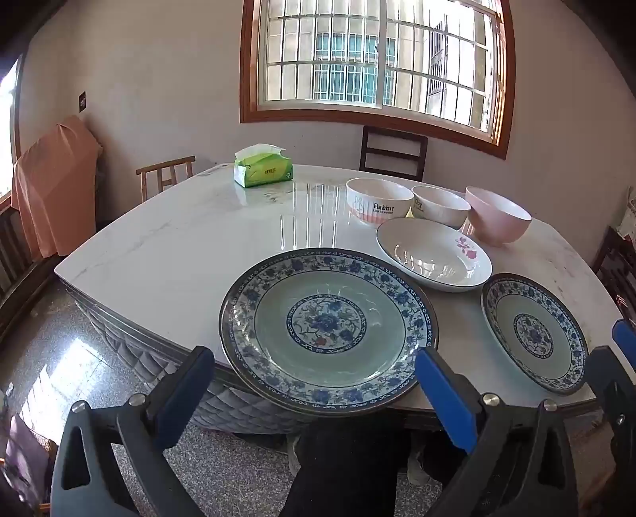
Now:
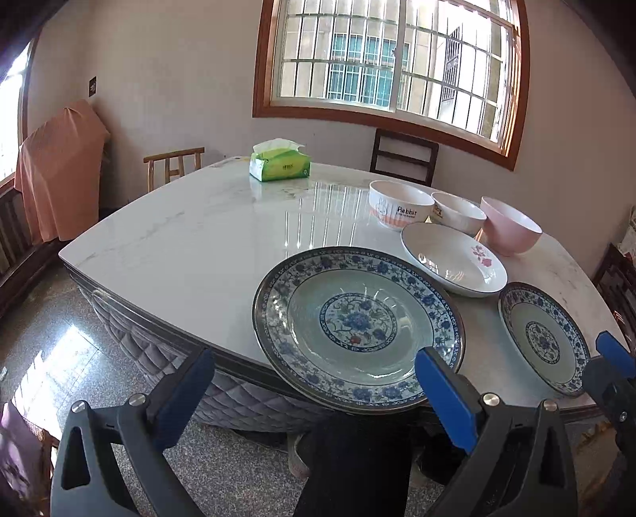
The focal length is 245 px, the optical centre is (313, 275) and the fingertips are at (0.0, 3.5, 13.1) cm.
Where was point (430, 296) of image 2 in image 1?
[404, 293]
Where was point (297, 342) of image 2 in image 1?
[261, 345]
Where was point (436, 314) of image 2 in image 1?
[409, 312]
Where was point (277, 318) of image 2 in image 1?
[243, 323]
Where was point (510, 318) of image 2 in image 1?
[494, 312]
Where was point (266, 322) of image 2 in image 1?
[232, 326]
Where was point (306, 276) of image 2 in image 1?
[276, 279]
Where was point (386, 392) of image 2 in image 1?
[347, 394]
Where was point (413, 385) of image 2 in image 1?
[377, 388]
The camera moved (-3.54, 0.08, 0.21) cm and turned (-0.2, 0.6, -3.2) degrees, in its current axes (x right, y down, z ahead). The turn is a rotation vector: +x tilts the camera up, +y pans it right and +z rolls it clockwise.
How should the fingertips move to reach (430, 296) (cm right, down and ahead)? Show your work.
Same point in image 1: (404, 293)
Lens distortion: too large to triangulate
Estimated depth ≈ 24.1 cm
Right of the camera ≈ 12.6 cm
Down from the camera ≈ 2.3 cm
Offset = (right, down, depth) − fingertips = (12.6, 2.3, 24.1) − (0.0, 3.5, 13.1) = (12.6, -1.2, 11.0) cm
Is that point where the fingertips would close? no
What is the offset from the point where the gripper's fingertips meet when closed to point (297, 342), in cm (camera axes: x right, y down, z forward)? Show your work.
Same point in image 1: (261, 345)
Lens distortion: small
Without the rotation = (261, 345) rotated by (0.2, -0.6, 3.2) degrees = (255, 341)
Parallax in x = 255 − 297 = -42 px
Pixels from centre = 255 − 313 = -58 px
Depth = (focal length × move right − pixels from centre × move ahead) ÷ parallax = (245 × (-3.54) − (-58) × 0.21) ÷ (-42) = (-867.3 − (-12.18)) ÷ (-42) = -855.12 ÷ (-42) = 20.4 cm
Right of the camera ≈ -1.4 cm
Down from the camera ≈ 5.8 cm
Offset = (right, down, depth) − fingertips = (-1.4, 5.8, 20.4) − (0.0, 3.5, 13.1) = (-1.4, 2.3, 7.3) cm
Is that point where the fingertips would close? no
